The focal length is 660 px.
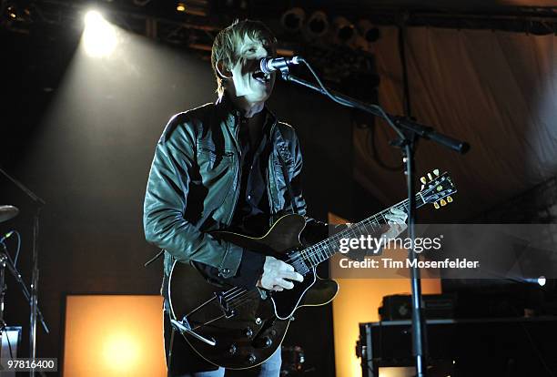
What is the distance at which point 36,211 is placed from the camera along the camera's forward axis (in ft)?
19.5

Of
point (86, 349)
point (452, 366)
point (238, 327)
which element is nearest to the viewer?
point (238, 327)

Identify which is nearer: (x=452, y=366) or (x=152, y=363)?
(x=452, y=366)

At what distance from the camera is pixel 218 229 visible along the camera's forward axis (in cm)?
271

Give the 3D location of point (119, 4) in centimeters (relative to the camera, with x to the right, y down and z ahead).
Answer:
(-155, -180, 650)

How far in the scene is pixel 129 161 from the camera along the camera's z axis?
6.89 metres

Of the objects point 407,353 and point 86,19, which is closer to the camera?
point 407,353

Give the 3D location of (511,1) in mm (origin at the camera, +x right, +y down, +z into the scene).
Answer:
(2391, -1923, 6828)

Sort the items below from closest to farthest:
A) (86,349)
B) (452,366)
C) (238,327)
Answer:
(238,327) < (452,366) < (86,349)

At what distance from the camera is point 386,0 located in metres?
6.96

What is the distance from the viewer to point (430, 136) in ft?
7.20

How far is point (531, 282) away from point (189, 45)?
4144 millimetres

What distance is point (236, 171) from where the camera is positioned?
278 centimetres

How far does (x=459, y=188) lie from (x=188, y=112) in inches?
312

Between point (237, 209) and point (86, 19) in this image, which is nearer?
point (237, 209)

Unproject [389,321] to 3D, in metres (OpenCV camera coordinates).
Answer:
(0.93, 1.11, 5.55)

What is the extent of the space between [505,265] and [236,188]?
26.2ft

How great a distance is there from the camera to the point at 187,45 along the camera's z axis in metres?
7.10

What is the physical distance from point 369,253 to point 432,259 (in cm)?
769

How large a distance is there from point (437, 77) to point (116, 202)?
161 inches

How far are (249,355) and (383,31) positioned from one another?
603 centimetres

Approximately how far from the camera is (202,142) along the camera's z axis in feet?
9.04

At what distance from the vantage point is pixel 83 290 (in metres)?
6.45
